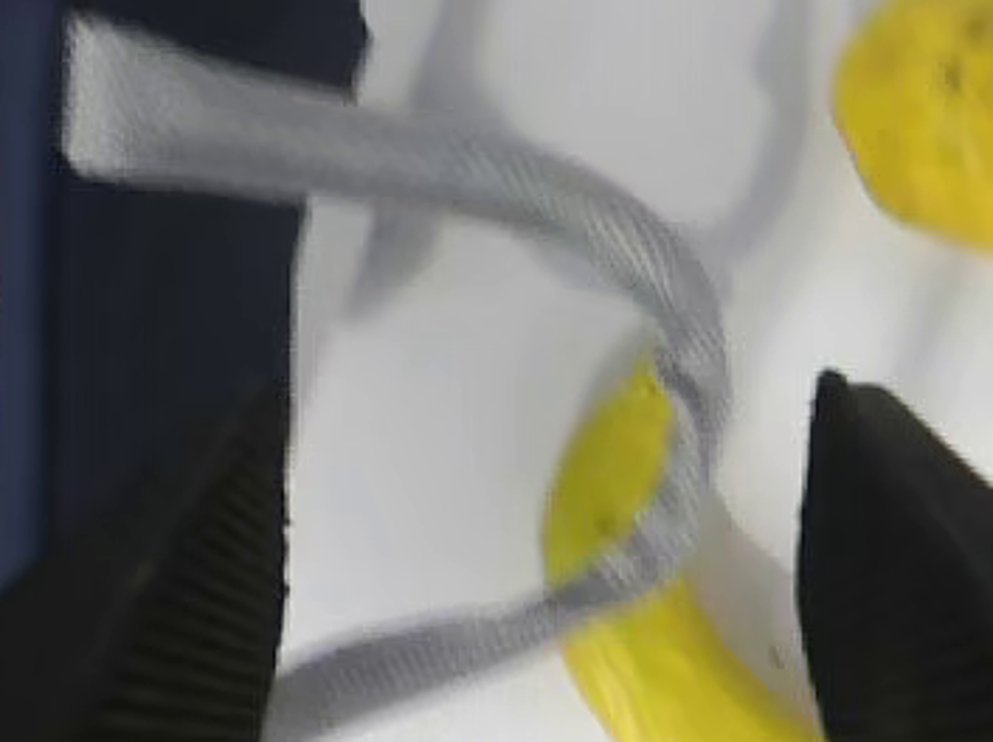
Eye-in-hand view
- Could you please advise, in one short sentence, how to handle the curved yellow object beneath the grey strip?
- Please grip it gently so that it doesn't bruise.
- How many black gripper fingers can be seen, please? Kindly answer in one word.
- Two
- Could you tell me the side and height adjustment to line the gripper up with the banana at pixel (684, 692) in m?
- Correction is 0.035 meters right and 0.157 meters down.
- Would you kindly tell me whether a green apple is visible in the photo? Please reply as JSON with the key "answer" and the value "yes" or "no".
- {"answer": "no"}
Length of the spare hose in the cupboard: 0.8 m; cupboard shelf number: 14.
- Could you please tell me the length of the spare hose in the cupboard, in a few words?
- It is 0.8 m.
- Camera distance of the banana at pixel (684, 692) in m?
- I'd estimate 0.310 meters.
